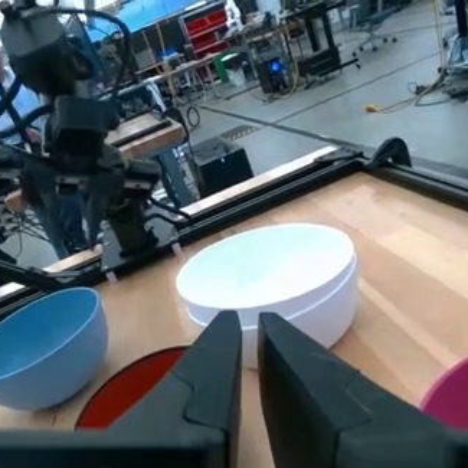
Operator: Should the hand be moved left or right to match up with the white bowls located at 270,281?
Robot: Right, that's it.
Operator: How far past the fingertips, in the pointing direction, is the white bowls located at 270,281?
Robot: Estimated 34.0 centimeters.
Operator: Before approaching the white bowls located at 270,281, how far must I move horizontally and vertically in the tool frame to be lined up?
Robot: Move the gripper 5.0 centimeters right and 13.5 centimeters down.
